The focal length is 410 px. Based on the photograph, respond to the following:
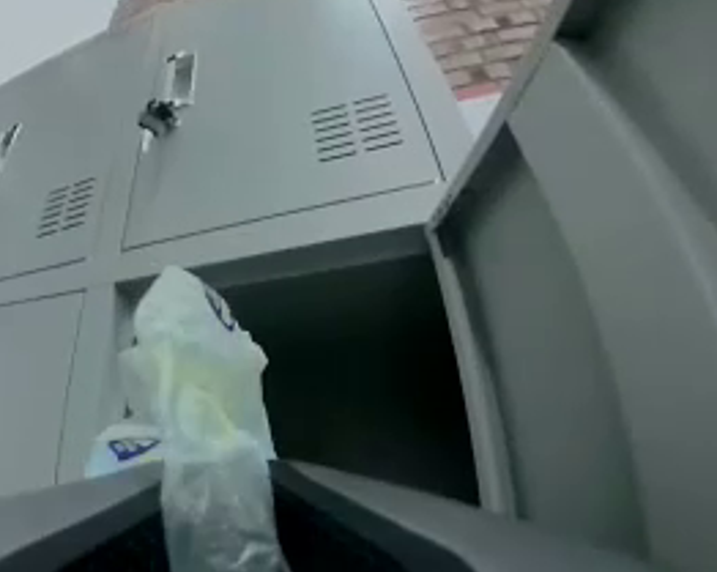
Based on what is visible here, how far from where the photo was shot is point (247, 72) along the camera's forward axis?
368 millimetres

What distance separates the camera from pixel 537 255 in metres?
0.188

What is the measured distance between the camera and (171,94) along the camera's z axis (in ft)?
1.235

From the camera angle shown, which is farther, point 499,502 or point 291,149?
point 291,149

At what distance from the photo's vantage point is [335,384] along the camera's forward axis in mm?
429

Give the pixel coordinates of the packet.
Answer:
(209, 499)

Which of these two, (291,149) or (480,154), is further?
(291,149)

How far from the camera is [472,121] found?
81.1 centimetres

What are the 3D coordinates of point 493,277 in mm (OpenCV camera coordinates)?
(72, -4, 225)

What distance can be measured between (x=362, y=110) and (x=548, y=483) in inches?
11.05

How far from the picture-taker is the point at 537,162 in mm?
167

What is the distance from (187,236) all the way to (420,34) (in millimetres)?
280

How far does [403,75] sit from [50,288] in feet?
1.179

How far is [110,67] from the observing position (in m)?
0.431

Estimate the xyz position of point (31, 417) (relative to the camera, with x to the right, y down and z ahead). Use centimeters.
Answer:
(-24.0, 10.7, 24.3)

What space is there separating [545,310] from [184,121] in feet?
1.117

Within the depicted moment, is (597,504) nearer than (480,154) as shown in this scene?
Yes

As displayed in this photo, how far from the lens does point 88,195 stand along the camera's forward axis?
13.06 inches
